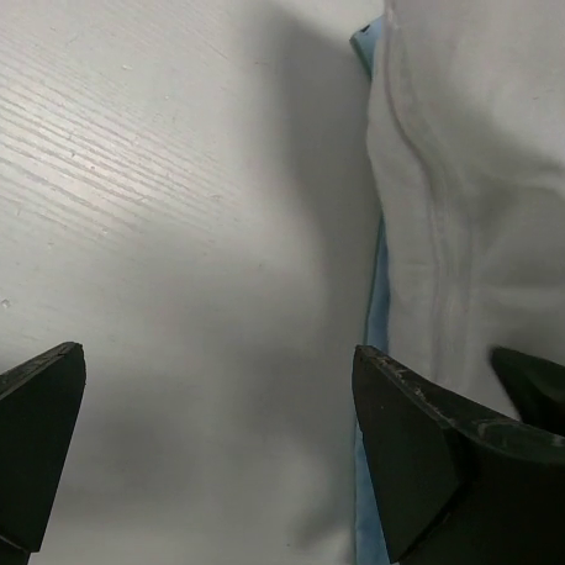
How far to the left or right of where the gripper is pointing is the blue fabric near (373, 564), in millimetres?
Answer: Right by 112 millimetres.
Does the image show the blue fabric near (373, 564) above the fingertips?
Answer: No.
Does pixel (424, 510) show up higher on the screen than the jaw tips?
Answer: No.
